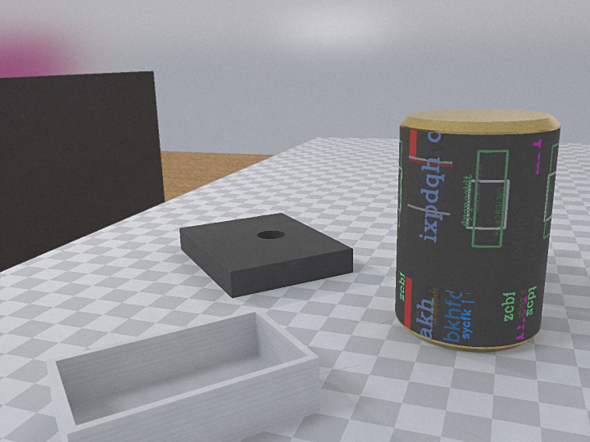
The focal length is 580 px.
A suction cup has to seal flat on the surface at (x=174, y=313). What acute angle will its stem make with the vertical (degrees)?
0 deg
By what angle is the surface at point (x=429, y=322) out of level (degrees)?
90 deg
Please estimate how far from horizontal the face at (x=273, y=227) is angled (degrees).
2 deg
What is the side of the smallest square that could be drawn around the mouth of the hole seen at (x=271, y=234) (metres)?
0.020 m
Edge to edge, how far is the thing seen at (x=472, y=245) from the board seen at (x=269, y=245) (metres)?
0.057 m
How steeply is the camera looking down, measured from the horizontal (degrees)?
16 deg
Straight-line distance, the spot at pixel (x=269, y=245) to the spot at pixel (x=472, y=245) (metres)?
0.163 m
